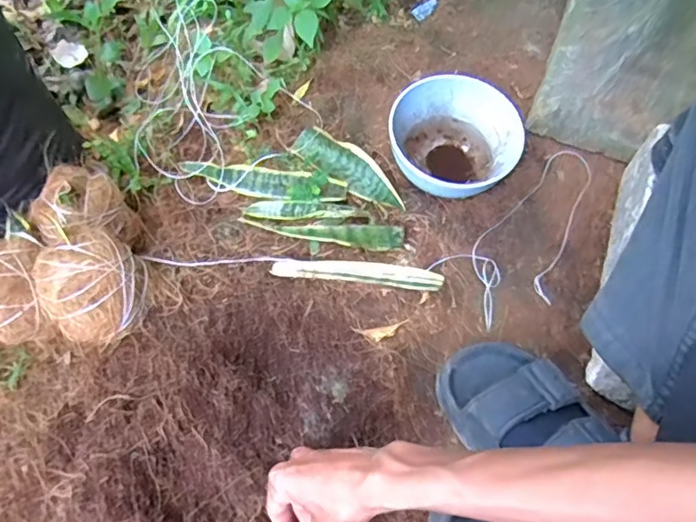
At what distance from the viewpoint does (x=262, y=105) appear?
68.6 cm

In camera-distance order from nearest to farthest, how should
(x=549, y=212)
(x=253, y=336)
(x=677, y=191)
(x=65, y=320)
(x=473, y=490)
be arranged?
(x=473, y=490)
(x=677, y=191)
(x=65, y=320)
(x=253, y=336)
(x=549, y=212)

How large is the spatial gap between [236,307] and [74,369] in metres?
0.174

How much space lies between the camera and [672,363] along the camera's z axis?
0.377 metres

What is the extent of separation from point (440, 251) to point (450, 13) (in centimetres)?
39.8

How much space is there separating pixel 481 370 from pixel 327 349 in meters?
0.158

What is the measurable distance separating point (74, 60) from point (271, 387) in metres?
0.526

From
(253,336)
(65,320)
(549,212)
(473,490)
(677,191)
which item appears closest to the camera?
(473,490)

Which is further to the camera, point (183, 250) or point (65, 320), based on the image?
point (183, 250)

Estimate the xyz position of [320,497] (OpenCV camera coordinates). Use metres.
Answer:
(-0.019, 0.163, 0.388)

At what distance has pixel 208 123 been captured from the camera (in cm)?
70.8

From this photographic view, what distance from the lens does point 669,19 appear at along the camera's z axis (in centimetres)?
61.7

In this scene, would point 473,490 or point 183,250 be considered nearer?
point 473,490

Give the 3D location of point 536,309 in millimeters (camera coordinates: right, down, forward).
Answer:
(210, 54, 623)

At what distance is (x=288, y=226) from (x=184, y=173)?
5.63 inches

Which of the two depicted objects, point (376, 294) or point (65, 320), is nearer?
point (65, 320)

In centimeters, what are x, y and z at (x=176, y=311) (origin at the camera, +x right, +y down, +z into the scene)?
(-18.3, 5.4, 60.0)

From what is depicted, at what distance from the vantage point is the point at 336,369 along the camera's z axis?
585mm

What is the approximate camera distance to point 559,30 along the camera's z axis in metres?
0.789

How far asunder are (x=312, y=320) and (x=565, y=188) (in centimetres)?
35.3

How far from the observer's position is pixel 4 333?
0.542 metres

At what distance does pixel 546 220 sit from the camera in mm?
671

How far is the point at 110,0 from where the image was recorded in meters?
0.810
